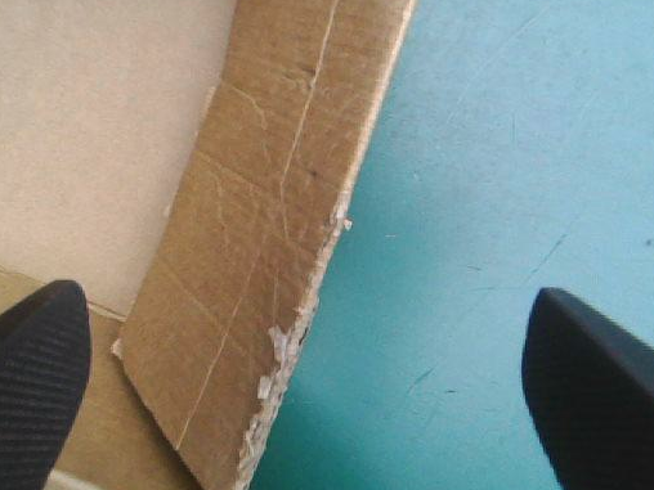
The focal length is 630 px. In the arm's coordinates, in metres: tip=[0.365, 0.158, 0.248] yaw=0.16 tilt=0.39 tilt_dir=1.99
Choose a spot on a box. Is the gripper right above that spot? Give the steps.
Box: pixel (140, 72)
Where the gripper would land: (322, 290)
Error right in the picture ≈ -0.091 m
Error up in the picture ≈ 0.074 m
Picture right, in the arm's axes = (cos(yaw), sin(yaw)) = (cos(0.16), sin(0.16)) = (0.987, 0.159)
Picture up, in the arm's axes = (-sin(yaw), cos(yaw)) = (-0.159, 0.987)
Move = error right × picture right + error up × picture up = -0.091 × (0.987, 0.159) + 0.074 × (-0.159, 0.987) = (-0.102, 0.059) m
New position = tip + move = (0.365, 0.158) + (-0.102, 0.059) = (0.263, 0.217) m
Distance to move = √((-0.102)² + 0.059²) = 0.118 m
Lined up (within 0.02 m)? 0.118 ≥ 0.02, so no
